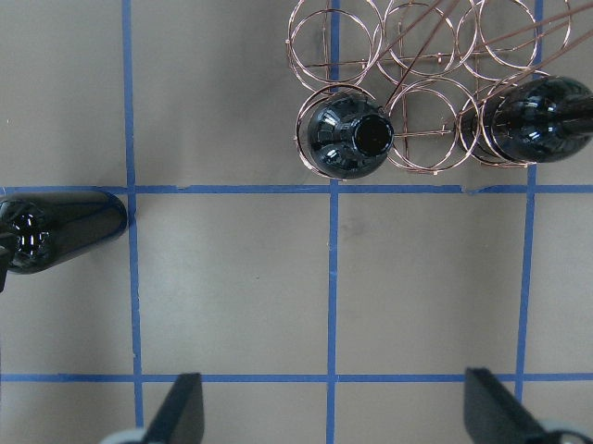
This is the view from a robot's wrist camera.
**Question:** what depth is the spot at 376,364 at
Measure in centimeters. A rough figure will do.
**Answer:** 54 cm

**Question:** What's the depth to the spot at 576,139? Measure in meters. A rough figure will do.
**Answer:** 0.33 m

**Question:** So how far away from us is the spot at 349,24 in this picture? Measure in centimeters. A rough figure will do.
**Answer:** 49 cm

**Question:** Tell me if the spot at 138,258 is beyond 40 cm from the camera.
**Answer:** Yep

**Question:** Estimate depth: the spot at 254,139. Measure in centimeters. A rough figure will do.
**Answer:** 51 cm

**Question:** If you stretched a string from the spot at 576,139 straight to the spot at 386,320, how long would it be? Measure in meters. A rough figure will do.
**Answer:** 0.30 m

